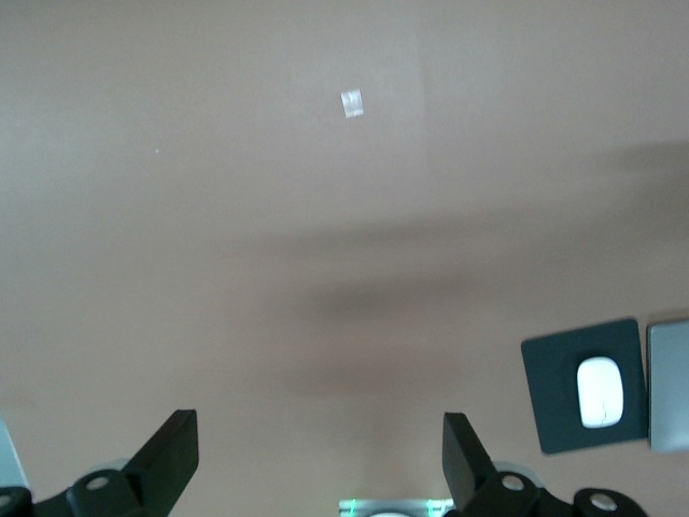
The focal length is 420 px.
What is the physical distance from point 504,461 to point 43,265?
0.795 metres

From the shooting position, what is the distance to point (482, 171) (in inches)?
21.63

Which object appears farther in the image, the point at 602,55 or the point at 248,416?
the point at 248,416

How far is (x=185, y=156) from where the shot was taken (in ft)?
1.904

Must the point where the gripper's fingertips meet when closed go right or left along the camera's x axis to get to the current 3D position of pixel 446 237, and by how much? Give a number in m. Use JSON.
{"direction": "right", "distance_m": 0.146}

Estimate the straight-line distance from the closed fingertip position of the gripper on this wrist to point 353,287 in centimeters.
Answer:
44.7

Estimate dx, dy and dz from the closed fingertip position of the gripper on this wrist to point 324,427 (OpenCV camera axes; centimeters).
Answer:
(-2.8, 20.6, 51.7)

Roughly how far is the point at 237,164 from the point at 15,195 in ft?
1.145

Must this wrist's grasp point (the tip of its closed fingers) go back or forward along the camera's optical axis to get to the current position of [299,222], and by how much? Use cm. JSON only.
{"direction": "forward", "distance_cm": 42.7}

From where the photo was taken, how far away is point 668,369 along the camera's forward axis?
59.4 cm

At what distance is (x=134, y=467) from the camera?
11.5 centimetres

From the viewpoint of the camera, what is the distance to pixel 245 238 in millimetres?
605

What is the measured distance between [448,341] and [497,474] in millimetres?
526

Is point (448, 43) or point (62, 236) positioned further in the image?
point (62, 236)

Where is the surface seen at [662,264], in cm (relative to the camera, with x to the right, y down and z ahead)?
(42.7, 0.2, 56.0)

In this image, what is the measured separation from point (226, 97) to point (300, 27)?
131 mm

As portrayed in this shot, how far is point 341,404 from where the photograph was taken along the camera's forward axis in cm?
66.6

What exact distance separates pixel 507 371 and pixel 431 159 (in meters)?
0.333

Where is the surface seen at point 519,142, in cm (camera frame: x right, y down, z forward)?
(22.1, -15.5, 53.6)

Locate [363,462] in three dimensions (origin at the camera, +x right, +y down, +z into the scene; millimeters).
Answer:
(26, 333, 694)

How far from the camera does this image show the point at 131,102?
1.857ft

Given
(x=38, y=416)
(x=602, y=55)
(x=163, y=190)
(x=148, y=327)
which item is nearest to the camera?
(x=602, y=55)

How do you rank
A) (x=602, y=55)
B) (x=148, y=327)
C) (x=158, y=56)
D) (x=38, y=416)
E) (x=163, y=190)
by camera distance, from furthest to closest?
(x=38, y=416)
(x=148, y=327)
(x=163, y=190)
(x=158, y=56)
(x=602, y=55)

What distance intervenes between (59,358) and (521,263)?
0.750m

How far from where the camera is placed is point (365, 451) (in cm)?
68.7

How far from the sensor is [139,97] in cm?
56.3

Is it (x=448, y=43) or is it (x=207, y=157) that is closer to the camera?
(x=448, y=43)
